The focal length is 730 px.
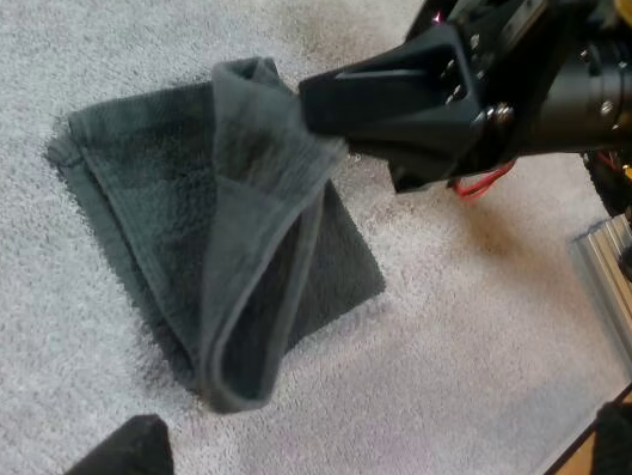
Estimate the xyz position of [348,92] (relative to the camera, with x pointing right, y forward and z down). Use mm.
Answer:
(13, 284, -56)

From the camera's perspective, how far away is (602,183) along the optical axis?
0.632 m

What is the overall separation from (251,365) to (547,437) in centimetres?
23.8

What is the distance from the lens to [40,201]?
313 millimetres

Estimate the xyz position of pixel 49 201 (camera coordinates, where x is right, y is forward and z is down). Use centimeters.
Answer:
(-11.2, 31.5, -1.5)

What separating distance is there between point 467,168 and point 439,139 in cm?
3.6

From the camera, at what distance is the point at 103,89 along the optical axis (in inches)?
13.86

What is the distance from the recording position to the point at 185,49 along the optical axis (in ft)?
1.286

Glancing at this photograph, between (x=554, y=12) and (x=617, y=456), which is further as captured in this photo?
(x=554, y=12)

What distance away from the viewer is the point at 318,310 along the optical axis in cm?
38.3

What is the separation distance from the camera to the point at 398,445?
39.0 cm

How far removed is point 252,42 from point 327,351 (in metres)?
0.181

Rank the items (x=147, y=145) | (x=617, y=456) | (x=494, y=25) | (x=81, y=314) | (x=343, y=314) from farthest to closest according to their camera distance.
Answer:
(x=343, y=314) → (x=147, y=145) → (x=81, y=314) → (x=494, y=25) → (x=617, y=456)

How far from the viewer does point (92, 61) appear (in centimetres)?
35.4

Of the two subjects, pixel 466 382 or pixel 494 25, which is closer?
pixel 494 25

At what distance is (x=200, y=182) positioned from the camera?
1.195ft

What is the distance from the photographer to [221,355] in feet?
1.076

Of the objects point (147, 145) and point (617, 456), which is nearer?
point (617, 456)

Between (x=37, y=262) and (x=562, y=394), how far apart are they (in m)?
0.358

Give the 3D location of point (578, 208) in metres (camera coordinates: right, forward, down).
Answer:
(0.218, 0.598, -0.024)

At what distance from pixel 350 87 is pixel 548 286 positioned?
30.8 centimetres

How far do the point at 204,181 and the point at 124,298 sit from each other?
7.6 centimetres

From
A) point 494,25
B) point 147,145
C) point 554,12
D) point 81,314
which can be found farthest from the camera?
point 147,145
